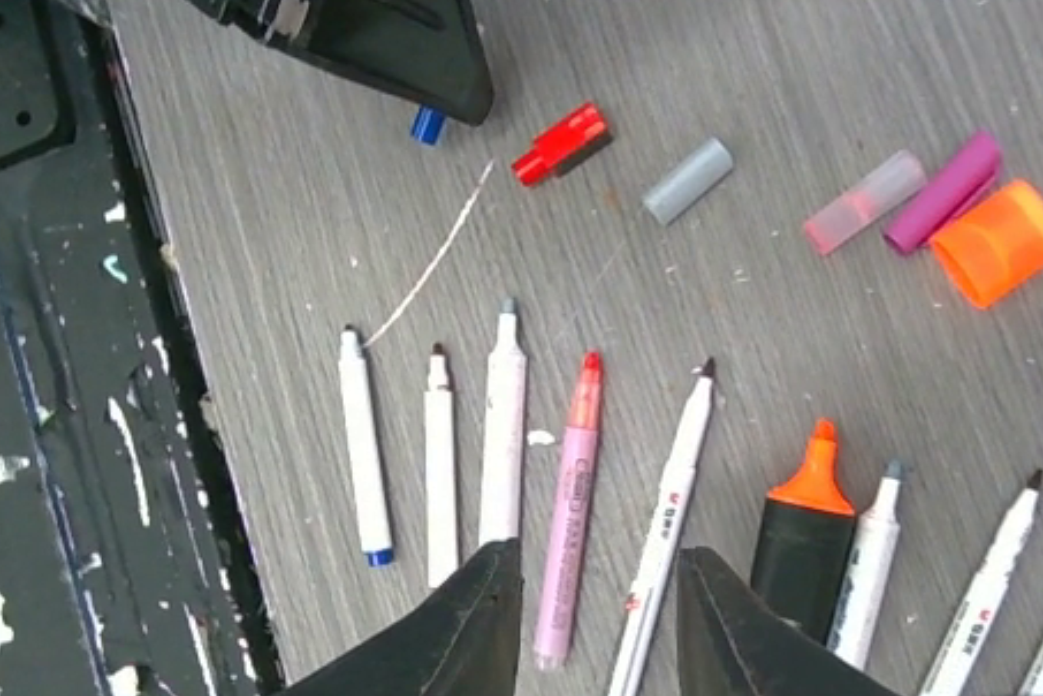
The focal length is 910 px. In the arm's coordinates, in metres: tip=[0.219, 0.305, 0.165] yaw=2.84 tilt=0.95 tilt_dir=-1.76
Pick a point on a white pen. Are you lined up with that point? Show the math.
White pen: pixel (675, 489)
Where the gripper would land if lowered vertically: (673, 538)
Offset right in the picture ≈ 0.002 m
Offset up in the picture ≈ 0.016 m
Picture right, in the arm's axes = (cos(yaw), sin(yaw)) = (cos(2.84), sin(2.84)) = (-0.955, 0.297)
Picture up, in the arm's axes = (-sin(yaw), cos(yaw)) = (-0.297, -0.955)
Move = offset right * picture right + offset up * picture up = 0.002 * (-0.955, 0.297) + 0.016 * (-0.297, -0.955) = (-0.007, -0.015) m
Goal = tip + move = (0.219, 0.305) + (-0.007, -0.015) = (0.212, 0.290) m
Length of the move = sqrt((-0.007)^2 + (-0.015)^2) = 0.017 m
Lined up (within 0.02 m)? 0.017 < 0.02, so yes
